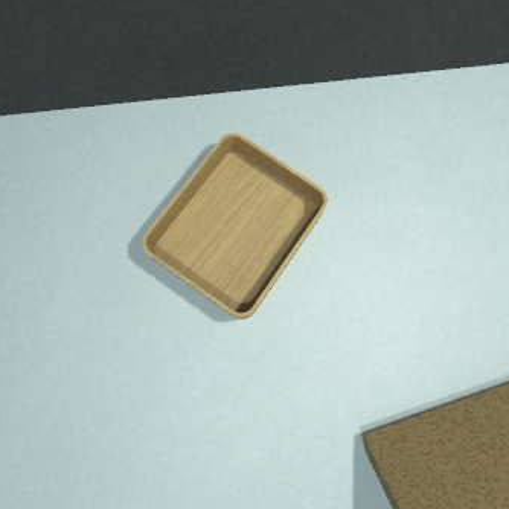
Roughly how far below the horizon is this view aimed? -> approx. 80 degrees
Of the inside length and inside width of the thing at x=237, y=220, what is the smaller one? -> approx. 9.4 centimeters
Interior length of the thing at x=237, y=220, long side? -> approx. 11.2 centimeters
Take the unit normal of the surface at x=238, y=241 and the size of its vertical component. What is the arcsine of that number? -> approx. 90 degrees
